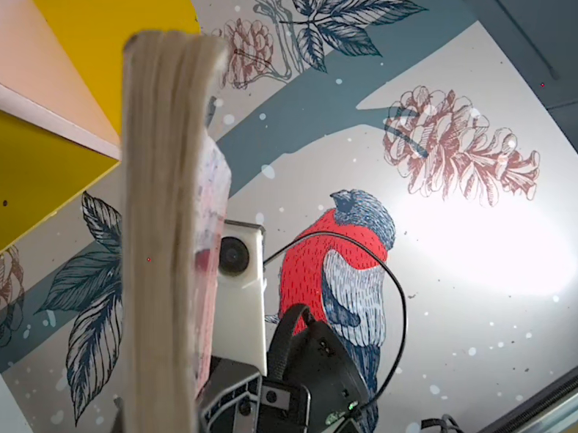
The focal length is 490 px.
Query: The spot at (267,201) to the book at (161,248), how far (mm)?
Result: About 765 mm
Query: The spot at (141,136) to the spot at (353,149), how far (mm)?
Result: About 787 mm
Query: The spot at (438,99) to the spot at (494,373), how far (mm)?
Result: About 407 mm
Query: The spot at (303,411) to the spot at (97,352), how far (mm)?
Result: About 638 mm
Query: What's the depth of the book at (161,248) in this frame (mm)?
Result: About 72 mm
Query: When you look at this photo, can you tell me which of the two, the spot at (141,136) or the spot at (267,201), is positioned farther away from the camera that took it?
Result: The spot at (267,201)
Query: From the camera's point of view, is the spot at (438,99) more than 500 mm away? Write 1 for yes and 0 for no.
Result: 1
